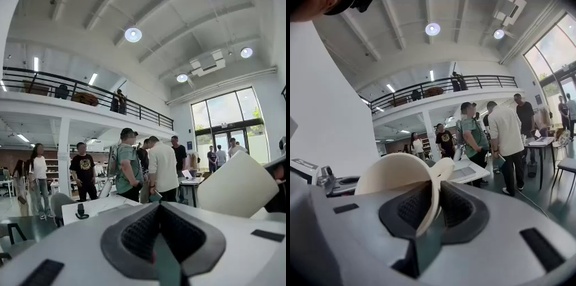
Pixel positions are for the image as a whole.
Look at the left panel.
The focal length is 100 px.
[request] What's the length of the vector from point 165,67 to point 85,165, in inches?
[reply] 230.3 in
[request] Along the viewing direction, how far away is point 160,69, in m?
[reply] 5.036 m
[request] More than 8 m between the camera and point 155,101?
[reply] No
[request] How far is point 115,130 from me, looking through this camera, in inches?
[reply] 158.9 in
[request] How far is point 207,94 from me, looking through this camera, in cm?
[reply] 469.0 cm
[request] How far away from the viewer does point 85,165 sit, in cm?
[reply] 206.3 cm
